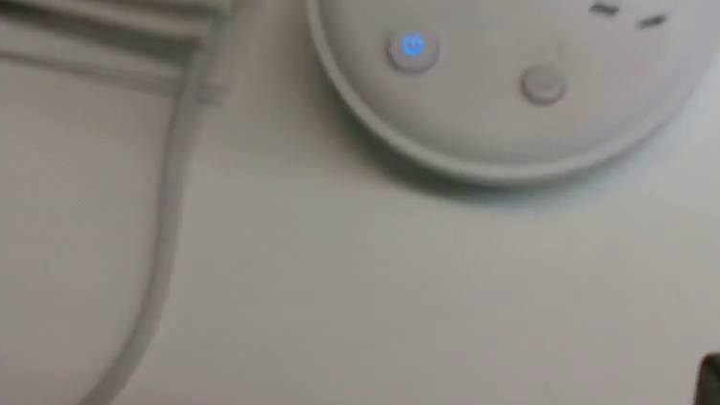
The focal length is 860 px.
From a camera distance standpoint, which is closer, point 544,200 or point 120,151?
point 544,200

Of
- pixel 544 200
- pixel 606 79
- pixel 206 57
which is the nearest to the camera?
pixel 606 79

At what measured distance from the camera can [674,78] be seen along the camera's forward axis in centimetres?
25.6

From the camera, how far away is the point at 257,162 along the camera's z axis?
1.012 ft

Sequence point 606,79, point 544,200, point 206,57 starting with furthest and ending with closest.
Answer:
point 206,57 → point 544,200 → point 606,79

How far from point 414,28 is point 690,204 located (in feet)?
0.349

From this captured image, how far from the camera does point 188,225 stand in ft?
1.019

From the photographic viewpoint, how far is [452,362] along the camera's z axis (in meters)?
0.280

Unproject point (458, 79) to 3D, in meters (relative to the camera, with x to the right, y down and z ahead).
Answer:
(0.031, -0.038, 0.268)

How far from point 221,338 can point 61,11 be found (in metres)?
0.126

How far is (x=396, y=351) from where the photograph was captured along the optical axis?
0.936ft

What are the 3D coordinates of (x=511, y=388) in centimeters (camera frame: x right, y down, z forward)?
(4.8, 6.0, 27.4)

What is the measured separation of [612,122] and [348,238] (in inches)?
3.80

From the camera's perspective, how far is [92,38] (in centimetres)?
32.5

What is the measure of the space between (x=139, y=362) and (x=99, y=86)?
0.332 ft

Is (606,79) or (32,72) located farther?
(32,72)

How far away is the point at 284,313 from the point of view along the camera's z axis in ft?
0.972

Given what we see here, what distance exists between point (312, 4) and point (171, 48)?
0.061m

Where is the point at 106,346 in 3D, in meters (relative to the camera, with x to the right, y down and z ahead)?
(-0.087, 0.050, 0.309)

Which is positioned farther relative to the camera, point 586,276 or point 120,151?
point 120,151

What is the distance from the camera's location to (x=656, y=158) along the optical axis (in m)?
0.280

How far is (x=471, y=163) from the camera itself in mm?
266

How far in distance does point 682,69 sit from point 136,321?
19.9cm
